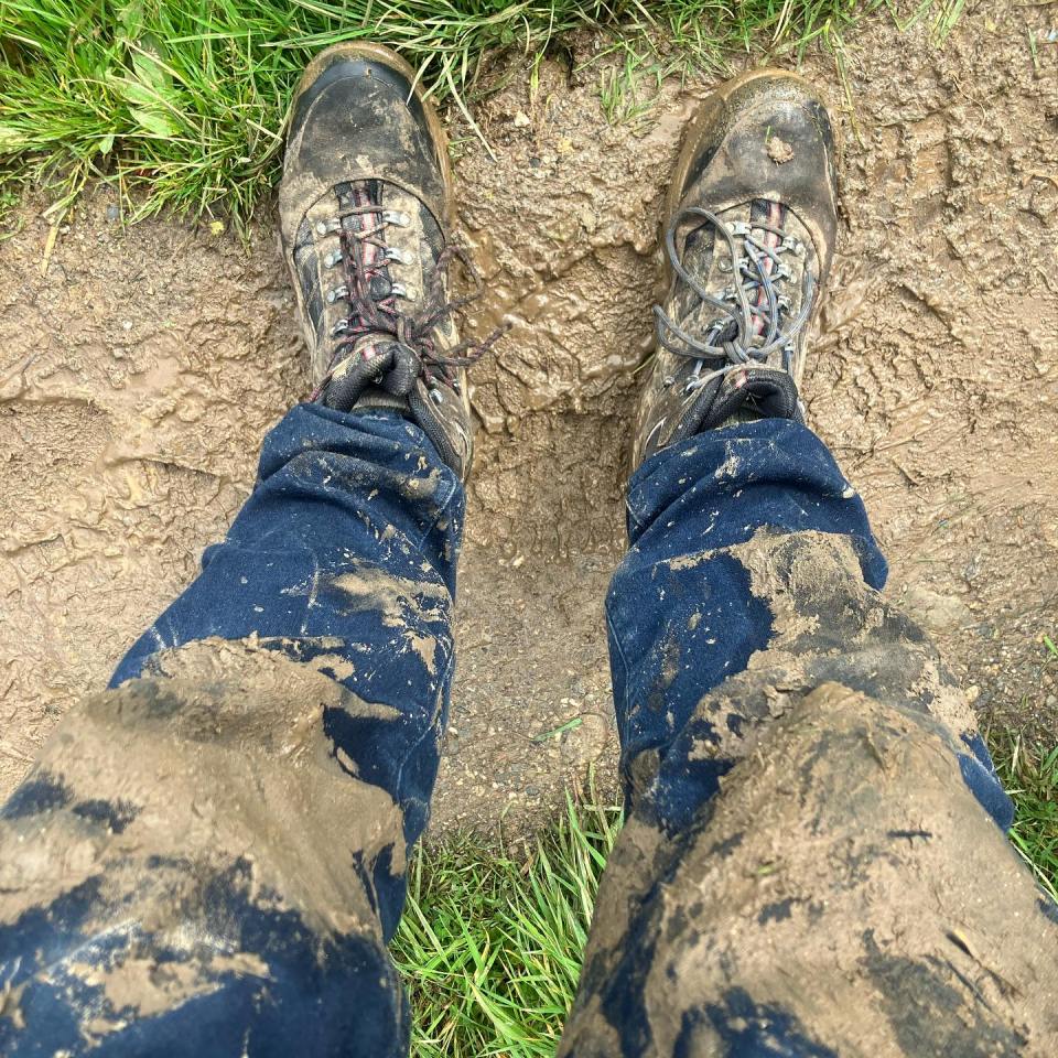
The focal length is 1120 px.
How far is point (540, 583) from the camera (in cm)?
76.8
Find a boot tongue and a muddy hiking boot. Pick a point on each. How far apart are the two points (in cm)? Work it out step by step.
Boot tongue: at (374, 374), depth ≈ 63.8 cm
Muddy hiking boot: at (378, 245), depth ≈ 71.4 cm
Difference in the image plane ≈ 9.3 cm
Depth difference = 71.4 − 63.8 = 7.6 cm
Total distance = √(difference in the image plane² + depth difference²) = √(9.3² + 7.6²) = 12.0 cm
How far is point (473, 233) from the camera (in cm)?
69.8
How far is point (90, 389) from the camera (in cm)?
71.5
